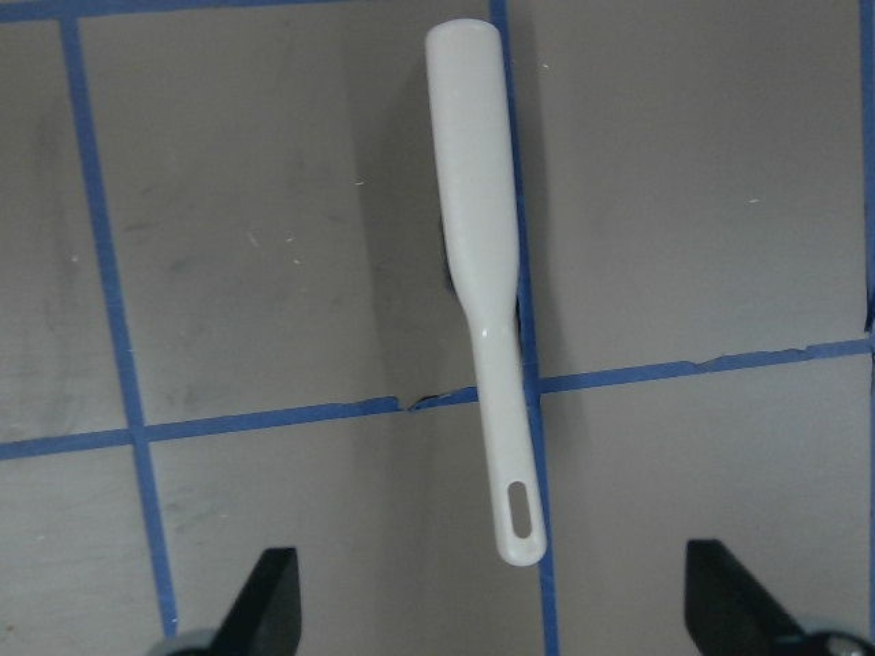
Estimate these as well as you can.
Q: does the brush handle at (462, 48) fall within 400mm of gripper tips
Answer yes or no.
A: Yes
